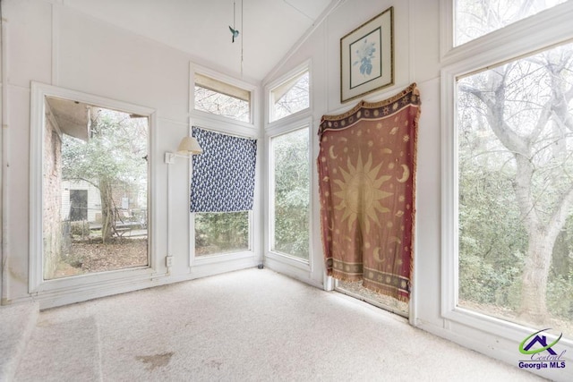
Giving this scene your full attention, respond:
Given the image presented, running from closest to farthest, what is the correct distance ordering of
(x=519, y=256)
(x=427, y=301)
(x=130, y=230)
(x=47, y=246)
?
(x=519, y=256)
(x=427, y=301)
(x=47, y=246)
(x=130, y=230)

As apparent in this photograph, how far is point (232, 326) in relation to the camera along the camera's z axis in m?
2.21

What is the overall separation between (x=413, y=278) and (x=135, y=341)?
2.42 metres

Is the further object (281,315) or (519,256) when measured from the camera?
(281,315)

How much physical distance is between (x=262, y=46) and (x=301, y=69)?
0.64m

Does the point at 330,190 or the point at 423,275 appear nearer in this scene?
the point at 423,275

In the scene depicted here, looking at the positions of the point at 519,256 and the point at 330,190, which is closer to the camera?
the point at 519,256

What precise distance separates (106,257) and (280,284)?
2.15 meters

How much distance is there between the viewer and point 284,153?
12.5ft

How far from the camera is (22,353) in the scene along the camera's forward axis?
1.58 m

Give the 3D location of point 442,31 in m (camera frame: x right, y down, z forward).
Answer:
(1.32, -1.34, 2.06)

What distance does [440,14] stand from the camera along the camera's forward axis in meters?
2.07

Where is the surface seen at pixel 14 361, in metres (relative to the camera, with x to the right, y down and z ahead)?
(-1.56, 0.98, 1.40)

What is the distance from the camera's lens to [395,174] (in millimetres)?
2316

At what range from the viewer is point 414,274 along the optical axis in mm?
2211

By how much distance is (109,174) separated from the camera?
292 centimetres

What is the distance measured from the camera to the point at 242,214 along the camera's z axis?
399 cm

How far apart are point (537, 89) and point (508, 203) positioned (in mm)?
798

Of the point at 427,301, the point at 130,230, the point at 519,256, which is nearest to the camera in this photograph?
the point at 519,256

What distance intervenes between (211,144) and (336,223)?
212 cm

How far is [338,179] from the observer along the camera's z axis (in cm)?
287

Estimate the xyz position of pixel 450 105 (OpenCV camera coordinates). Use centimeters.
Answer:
(136, -71, 202)

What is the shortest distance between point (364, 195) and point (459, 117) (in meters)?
1.06
